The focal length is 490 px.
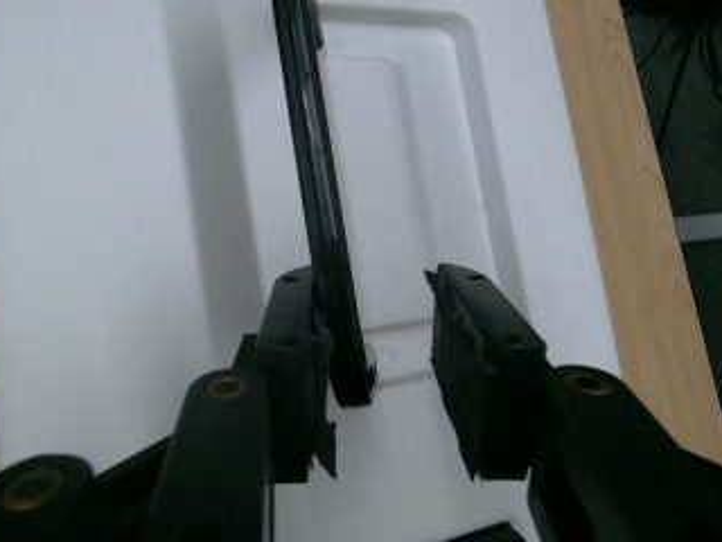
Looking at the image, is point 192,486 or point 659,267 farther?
point 659,267

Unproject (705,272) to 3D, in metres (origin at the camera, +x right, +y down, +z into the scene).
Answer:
(0.883, 0.003, 1.297)

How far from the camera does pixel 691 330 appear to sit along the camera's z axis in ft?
1.25

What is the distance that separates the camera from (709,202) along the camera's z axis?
1.34 meters

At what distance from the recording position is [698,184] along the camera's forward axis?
4.388ft

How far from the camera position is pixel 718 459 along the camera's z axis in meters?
0.38

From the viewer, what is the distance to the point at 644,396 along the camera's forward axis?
0.36m

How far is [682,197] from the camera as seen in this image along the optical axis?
4.301 feet

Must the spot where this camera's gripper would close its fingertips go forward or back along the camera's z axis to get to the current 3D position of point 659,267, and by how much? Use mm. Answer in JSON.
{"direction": "forward", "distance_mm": 266}

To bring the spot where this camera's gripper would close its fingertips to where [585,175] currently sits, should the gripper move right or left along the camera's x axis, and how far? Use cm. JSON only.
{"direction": "right", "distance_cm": 15.9}

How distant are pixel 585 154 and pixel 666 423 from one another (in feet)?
0.67

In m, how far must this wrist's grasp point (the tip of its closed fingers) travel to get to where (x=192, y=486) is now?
0.07

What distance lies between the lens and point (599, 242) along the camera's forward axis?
35.9cm

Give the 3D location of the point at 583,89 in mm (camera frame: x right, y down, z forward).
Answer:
(166, -136, 374)

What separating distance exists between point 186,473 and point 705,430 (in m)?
0.43

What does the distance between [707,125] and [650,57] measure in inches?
9.74

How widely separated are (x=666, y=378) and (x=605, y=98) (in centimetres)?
21.4

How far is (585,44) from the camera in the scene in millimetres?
381

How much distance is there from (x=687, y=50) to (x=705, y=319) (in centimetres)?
74.2

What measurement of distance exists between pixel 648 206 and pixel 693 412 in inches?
6.16

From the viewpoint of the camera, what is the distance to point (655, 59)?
1.35m

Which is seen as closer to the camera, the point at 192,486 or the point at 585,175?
the point at 192,486

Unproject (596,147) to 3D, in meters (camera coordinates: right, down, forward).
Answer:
(0.174, -0.091, 0.370)
